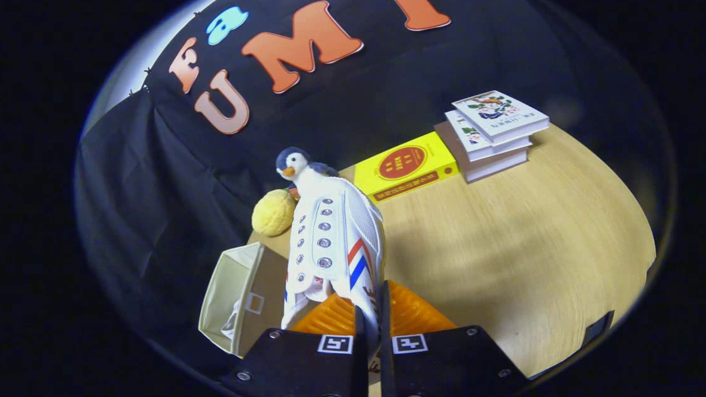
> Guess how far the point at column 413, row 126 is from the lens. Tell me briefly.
In camera coordinates, the point at column 413, row 126 has a depth of 642 mm.
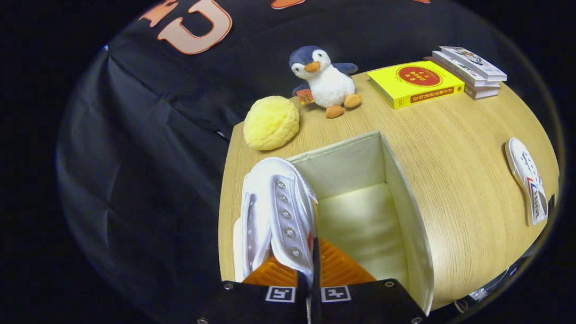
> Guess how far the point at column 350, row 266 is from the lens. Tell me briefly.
In camera coordinates, the point at column 350, row 266 has a depth of 85 mm.
